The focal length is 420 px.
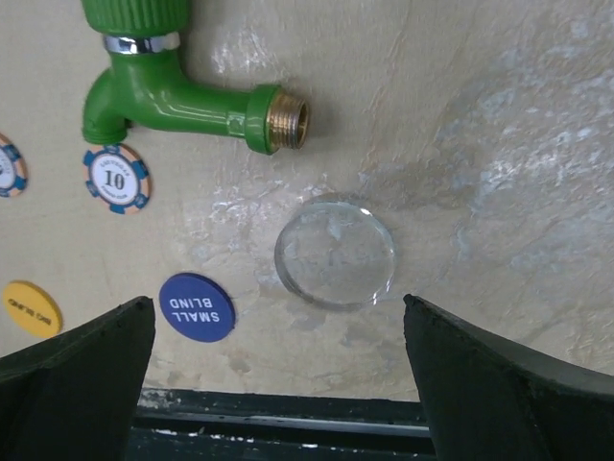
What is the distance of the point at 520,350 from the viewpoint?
0.314 feet

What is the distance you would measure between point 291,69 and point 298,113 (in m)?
0.026

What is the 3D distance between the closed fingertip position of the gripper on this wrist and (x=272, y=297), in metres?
0.079

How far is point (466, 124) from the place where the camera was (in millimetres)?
165

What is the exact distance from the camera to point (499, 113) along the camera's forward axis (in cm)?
16.1

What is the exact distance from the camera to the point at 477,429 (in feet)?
0.308

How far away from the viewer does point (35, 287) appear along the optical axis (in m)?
0.271

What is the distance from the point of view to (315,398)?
0.832ft

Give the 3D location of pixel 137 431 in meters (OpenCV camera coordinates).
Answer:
(-0.132, 0.157, 0.314)

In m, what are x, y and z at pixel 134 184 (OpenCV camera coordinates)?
(-0.090, -0.024, 0.212)

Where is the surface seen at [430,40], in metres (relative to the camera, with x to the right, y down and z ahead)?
(0.045, -0.069, 0.155)

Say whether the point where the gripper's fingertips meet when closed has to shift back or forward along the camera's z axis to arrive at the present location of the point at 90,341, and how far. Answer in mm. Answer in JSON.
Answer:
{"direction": "back", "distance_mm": 52}

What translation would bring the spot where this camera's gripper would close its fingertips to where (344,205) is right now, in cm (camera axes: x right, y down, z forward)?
(2.8, -4.0, 4.5)

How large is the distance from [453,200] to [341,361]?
111 millimetres

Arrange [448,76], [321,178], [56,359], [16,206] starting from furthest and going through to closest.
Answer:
1. [16,206]
2. [321,178]
3. [448,76]
4. [56,359]

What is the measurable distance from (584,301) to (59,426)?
20.0cm

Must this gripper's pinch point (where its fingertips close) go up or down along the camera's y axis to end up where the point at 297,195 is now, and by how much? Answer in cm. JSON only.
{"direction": "up", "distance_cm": 4.5}

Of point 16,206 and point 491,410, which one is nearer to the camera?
point 491,410

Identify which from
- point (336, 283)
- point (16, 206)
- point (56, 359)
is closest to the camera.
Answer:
point (56, 359)

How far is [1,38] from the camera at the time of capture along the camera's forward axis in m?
0.195

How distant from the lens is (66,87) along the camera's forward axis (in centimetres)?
19.9

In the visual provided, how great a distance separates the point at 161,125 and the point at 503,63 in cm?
13.4

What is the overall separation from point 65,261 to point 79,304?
34 mm

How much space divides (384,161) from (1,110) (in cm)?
20.4

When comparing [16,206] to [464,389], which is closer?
[464,389]

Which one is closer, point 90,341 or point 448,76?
point 90,341

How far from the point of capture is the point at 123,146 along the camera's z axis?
0.204 meters
